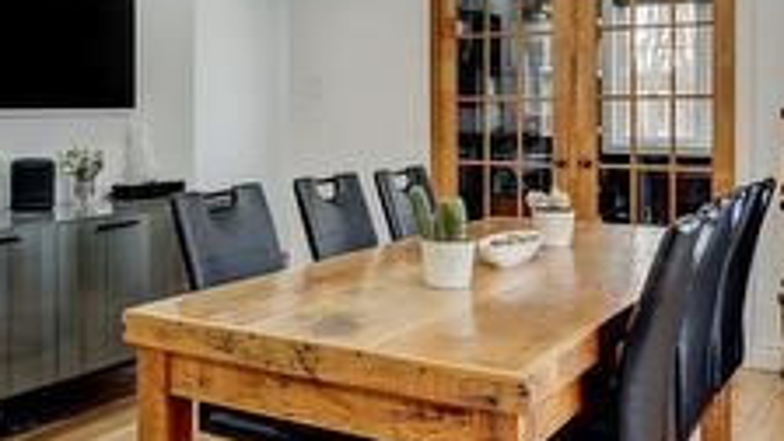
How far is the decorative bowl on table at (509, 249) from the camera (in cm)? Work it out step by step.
Edge pixels: (478, 252), (541, 245)
Physical size ~ 16.7 cm
Size in the image = sqrt((541 - 478)**2 + (252 - 245)**2) = 63 px
Focal length ~ 1010 px
Depth = focal length * physical size / size in the image = 1010 * 16.7 / 63 = 267.7 cm
